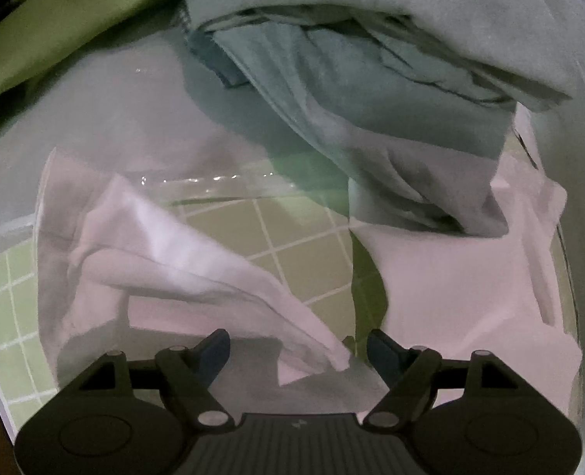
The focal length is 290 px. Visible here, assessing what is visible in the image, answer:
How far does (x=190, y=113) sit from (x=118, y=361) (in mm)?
152

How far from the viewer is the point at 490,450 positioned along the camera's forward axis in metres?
0.037

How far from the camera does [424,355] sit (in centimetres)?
8.9

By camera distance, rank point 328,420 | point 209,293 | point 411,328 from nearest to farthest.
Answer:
point 328,420 < point 209,293 < point 411,328

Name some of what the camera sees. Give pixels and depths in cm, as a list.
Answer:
- white garment [206, 263]: 13.8 cm

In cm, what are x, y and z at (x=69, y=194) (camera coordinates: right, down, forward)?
(-12.8, -2.8, 13.0)

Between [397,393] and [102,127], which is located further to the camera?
[102,127]

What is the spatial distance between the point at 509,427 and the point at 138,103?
236 mm

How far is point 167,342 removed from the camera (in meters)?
0.125

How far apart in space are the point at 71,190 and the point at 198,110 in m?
0.094

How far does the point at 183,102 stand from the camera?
169mm

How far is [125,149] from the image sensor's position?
5.93 inches

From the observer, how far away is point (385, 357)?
0.111m

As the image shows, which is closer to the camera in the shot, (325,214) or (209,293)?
(209,293)

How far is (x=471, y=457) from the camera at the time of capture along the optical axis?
0.120 ft

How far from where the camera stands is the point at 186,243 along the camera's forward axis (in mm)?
137

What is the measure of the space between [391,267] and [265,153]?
0.105 metres

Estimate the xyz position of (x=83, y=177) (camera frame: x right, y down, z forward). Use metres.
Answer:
(-0.123, -0.038, 0.137)
